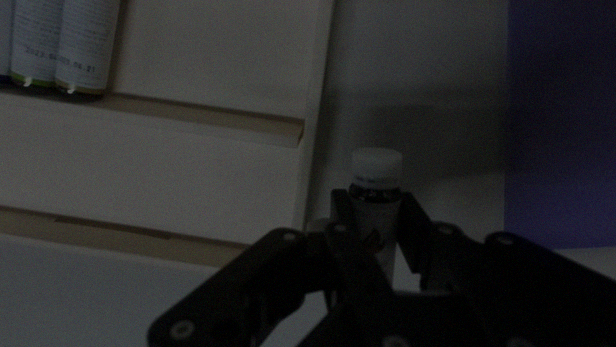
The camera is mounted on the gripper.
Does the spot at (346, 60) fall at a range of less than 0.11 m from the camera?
No
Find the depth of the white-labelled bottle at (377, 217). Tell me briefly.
About 0.156 m.
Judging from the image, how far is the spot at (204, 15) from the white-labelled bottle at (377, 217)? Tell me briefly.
My estimate is 0.141 m.
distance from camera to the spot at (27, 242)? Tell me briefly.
Close to 0.233 m.
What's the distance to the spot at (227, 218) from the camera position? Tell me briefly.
Approximately 0.228 m.
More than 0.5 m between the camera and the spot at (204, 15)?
No
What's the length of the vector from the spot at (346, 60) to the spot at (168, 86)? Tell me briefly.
Around 0.103 m.
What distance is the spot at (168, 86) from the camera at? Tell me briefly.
Around 0.205 m.
